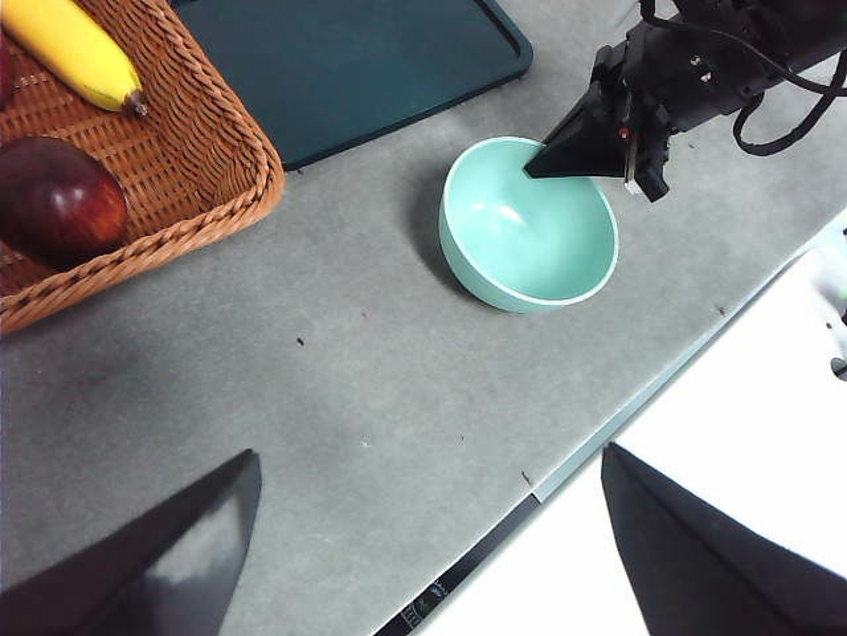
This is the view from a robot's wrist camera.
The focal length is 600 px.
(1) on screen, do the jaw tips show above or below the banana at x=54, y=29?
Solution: below
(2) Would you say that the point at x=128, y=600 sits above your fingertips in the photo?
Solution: no
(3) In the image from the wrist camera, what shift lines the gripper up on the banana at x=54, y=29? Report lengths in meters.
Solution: left by 0.211 m; up by 0.105 m
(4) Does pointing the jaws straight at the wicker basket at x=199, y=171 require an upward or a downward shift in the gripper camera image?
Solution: up
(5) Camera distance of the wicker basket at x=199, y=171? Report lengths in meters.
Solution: around 0.355 m
